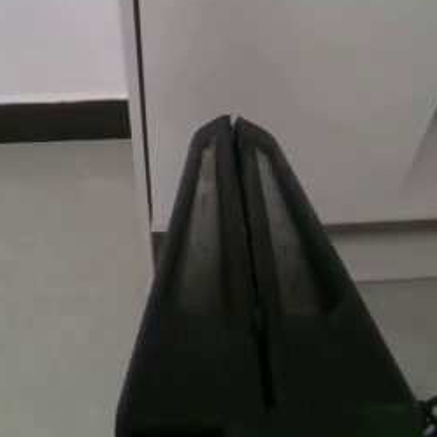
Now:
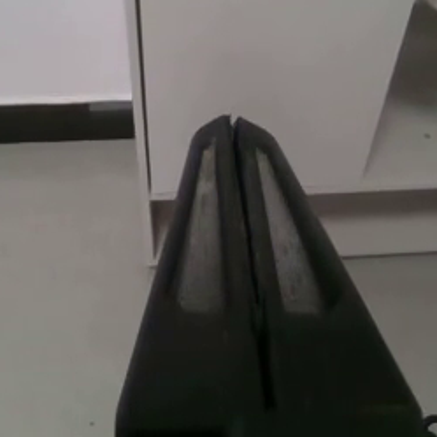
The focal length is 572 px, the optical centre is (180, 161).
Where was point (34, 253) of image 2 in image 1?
[21, 276]
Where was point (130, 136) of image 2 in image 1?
[127, 136]
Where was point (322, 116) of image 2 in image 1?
[352, 146]
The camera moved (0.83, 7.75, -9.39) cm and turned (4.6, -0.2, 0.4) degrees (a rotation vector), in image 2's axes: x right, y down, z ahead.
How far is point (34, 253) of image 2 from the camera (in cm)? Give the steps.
Match in image 1: (21, 276)
Lens distortion: small
Without the rotation = (21, 276) rotated by (-4.6, 0.2, -0.4) degrees = (21, 326)
Shift in y = 326 - 253 = 73 px
Pixels from centre = 326 - 161 = 165 px
Depth = (focal length * move down - pixels from centre * move ahead) / shift = (572 * 7.75 - 165 * (-9.39)) / 73 = (4433 - (-1549.35)) / 73 = 5982.35 / 73 = 82.0 cm
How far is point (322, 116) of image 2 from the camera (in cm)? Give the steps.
Match in image 1: (352, 146)
Lens distortion: small
Without the rotation = (352, 146) rotated by (-4.6, 0.2, -0.4) degrees = (354, 191)
Shift in y = 191 - 116 = 75 px
Pixels from centre = 191 - 161 = 30 px
Depth = (focal length * move down - pixels from centre * move ahead) / shift = (572 * 7.75 - 30 * (-9.39)) / 75 = (4433 - (-281.7)) / 75 = 4714.7 / 75 = 62.9 cm
